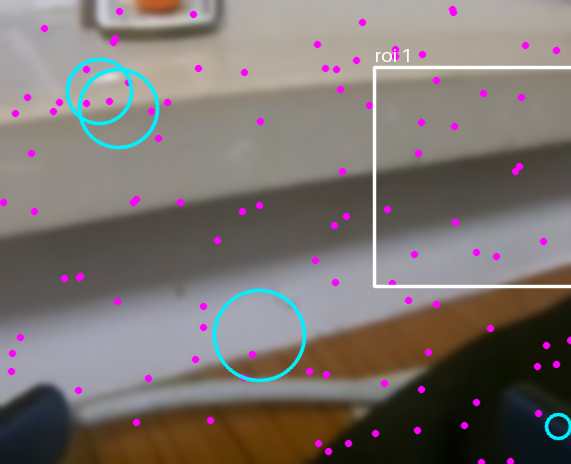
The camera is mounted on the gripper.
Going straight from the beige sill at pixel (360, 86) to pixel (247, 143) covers 3.3 centimeters.
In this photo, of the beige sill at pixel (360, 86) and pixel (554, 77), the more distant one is pixel (554, 77).
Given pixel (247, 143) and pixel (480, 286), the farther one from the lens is pixel (480, 286).
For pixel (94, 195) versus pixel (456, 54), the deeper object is pixel (456, 54).
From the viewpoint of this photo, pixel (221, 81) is 15.1 centimeters away.
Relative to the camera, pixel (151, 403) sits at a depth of 20.2 centimeters.
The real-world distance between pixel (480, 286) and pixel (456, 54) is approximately 12.3 centimeters.
